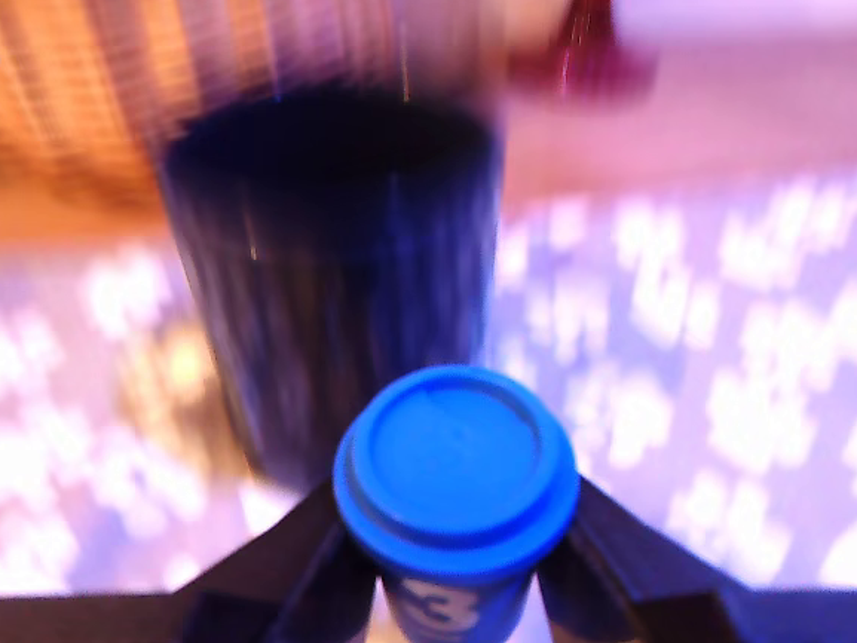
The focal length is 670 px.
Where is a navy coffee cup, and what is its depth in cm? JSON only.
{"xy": [458, 478], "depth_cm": 8.9}
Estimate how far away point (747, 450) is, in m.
0.205
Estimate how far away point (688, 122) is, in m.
0.376
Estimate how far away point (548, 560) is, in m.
0.103
